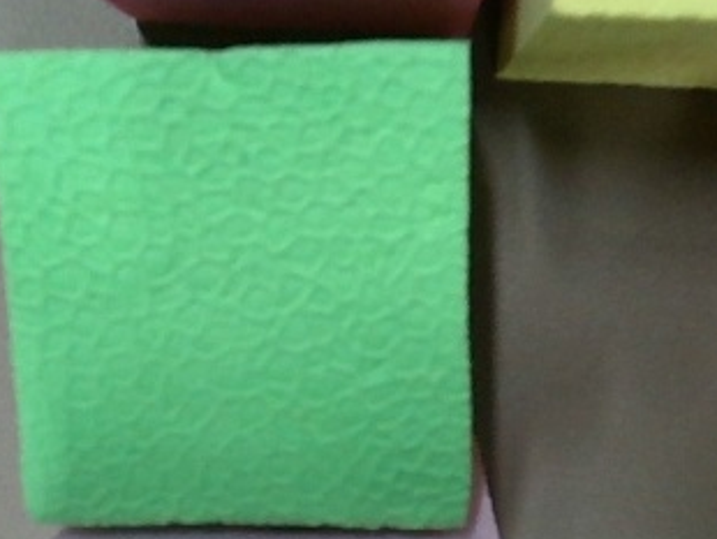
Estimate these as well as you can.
Pixel [100, 65] and the green block at [237, 283] are 2.9 cm apart.
Looking at the green block at [237, 283] and pixel [604, 456], the one further back is pixel [604, 456].
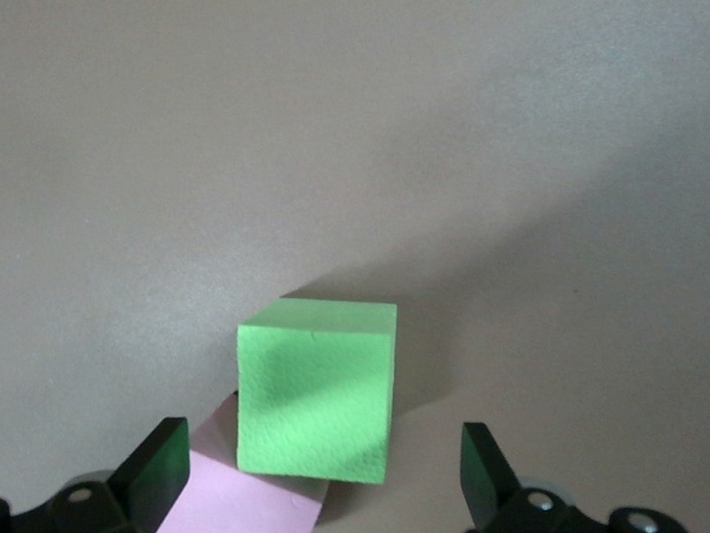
The pink block at [249, 512] and the green block at [319, 392] are 6.0 cm apart.
Looking at pixel [414, 323] and the green block at [319, 392], the one further back is pixel [414, 323].
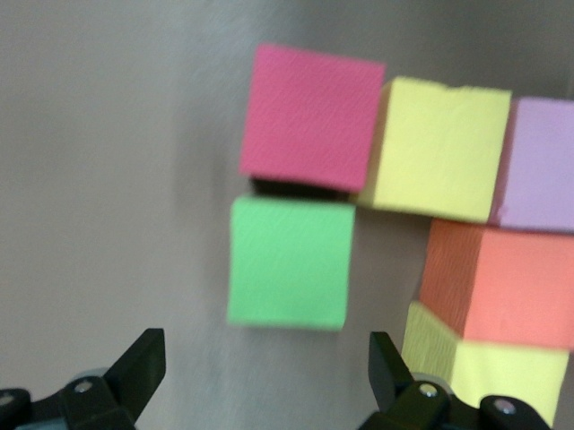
The green block at [289, 261] and pixel [481, 353] are 11.2 cm apart.
Looking at the green block at [289, 261] and pixel [90, 246], the one further back is pixel [90, 246].
